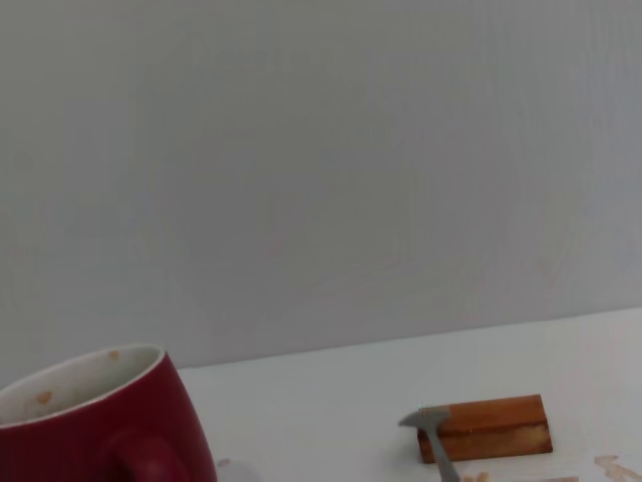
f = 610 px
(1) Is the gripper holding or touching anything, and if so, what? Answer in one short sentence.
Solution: No gripper can be seen holding or touching anything in this photo.
(2) Let me know the depth of the orange-brown block @ 489,429. (in cm) Leave out the unit.
Solution: 28.7
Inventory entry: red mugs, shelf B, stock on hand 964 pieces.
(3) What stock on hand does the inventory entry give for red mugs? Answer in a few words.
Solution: 964 pieces
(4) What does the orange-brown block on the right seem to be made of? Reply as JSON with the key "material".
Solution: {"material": "wood"}
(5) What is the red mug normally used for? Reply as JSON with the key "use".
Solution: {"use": "holding drinks"}
(6) How far from the spot @ 430,420 is the orange-brown block @ 489,429, in cm? Leave out the unit.
Solution: 3.2
